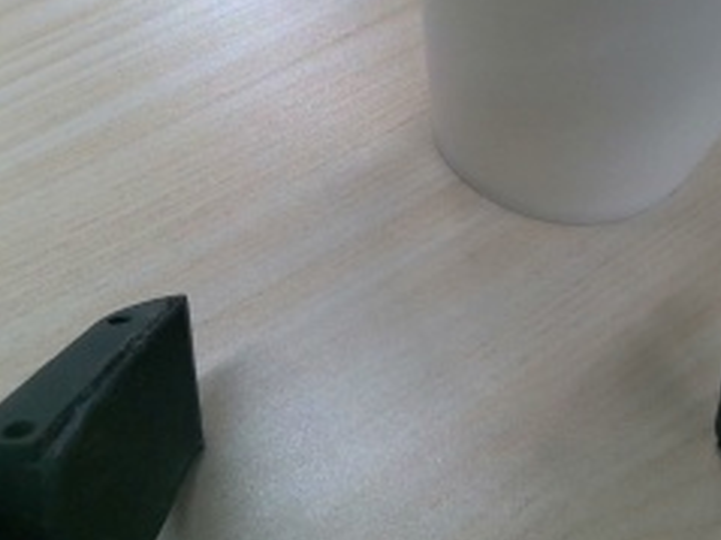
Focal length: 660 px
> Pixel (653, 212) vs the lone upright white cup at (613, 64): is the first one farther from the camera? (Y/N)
Y.
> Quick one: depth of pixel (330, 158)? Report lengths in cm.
Approx. 13.7 centimeters.
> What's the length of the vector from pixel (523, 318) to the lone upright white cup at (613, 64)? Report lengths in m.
Approx. 0.047 meters.
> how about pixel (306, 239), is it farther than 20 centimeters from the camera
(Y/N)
N.
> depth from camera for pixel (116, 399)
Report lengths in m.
Approx. 0.072 meters.
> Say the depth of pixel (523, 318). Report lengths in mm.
Approx. 116 millimeters.
